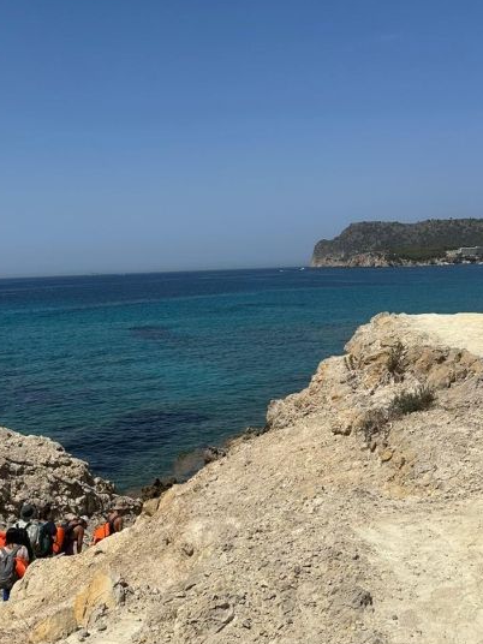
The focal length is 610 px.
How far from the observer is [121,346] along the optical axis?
156 ft

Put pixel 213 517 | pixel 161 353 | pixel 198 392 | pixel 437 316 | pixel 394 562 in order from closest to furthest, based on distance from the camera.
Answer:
1. pixel 394 562
2. pixel 213 517
3. pixel 437 316
4. pixel 198 392
5. pixel 161 353

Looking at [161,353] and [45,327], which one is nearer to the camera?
[161,353]

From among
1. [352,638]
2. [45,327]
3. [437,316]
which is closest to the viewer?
[352,638]

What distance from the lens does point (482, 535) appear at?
8316 mm

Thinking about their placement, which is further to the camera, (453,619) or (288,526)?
(288,526)

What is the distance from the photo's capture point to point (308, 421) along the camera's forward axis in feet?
46.8

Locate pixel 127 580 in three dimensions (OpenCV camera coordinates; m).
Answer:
(-1.43, 3.21, 7.86)

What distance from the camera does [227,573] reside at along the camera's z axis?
24.6 feet

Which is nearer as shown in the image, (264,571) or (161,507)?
(264,571)

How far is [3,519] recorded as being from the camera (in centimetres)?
1452

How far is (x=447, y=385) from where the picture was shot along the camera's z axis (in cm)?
1288

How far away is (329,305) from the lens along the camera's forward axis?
7621 cm

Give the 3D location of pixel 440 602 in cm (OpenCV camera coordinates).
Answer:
(214, 302, 706)

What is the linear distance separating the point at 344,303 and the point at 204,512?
70.9m

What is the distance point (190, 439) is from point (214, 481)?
13.0m

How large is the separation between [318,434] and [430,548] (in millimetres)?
4849

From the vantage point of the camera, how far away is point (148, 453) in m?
23.2

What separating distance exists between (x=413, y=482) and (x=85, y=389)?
2527cm

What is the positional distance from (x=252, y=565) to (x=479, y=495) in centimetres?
370

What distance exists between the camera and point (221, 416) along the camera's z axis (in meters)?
27.5

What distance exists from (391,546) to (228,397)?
2250cm

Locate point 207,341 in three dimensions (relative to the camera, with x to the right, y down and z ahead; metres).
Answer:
(-2.82, 1.56, 49.38)
